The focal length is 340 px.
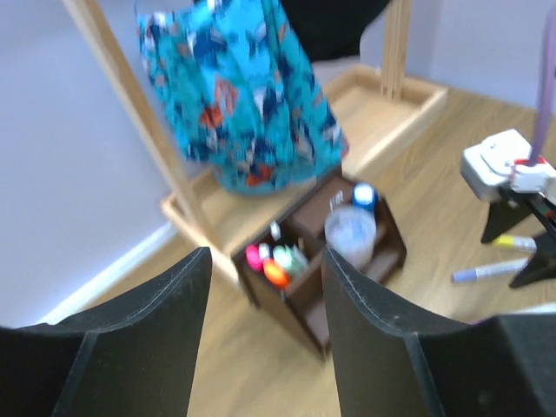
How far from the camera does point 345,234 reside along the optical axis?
0.413 metres

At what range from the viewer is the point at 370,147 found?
2.238ft

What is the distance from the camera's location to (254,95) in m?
0.412

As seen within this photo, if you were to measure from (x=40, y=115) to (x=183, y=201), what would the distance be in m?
0.209

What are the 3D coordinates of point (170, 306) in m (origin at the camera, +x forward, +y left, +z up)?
(0.095, 0.031, -0.026)

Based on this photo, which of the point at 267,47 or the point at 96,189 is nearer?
the point at 267,47

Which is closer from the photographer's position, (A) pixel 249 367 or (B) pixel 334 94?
(A) pixel 249 367

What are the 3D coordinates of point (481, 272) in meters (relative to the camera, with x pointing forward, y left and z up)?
(0.473, -0.282, -0.084)

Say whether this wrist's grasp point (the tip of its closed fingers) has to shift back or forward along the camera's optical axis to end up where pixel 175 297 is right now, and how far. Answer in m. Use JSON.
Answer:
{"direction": "back", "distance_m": 0.051}

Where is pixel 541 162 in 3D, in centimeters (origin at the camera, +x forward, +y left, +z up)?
(23.9, -18.5, 3.5)

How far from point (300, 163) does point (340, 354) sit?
437 mm

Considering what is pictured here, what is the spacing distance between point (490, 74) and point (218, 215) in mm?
660

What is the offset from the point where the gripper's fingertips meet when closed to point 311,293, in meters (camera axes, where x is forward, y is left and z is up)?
(0.270, -0.045, -0.080)

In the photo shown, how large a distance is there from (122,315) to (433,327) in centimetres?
6.7

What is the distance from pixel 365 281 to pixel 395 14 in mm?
683

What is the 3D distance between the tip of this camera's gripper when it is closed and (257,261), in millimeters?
239

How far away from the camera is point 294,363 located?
0.445 meters

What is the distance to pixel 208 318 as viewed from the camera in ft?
1.668

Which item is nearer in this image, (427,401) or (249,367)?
(427,401)

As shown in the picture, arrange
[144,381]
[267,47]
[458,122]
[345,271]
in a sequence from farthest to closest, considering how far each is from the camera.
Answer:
[458,122]
[267,47]
[345,271]
[144,381]

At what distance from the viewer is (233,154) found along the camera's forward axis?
48.1 cm

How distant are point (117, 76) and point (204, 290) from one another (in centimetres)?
29.6

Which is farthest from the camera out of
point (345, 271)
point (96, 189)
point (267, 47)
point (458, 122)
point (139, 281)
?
point (458, 122)

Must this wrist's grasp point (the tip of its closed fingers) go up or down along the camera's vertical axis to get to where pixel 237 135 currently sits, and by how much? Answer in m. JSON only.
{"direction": "up", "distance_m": 0.121}

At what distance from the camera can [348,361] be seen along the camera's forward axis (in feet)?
0.301

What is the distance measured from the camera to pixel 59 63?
1.384 feet

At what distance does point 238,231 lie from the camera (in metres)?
0.601
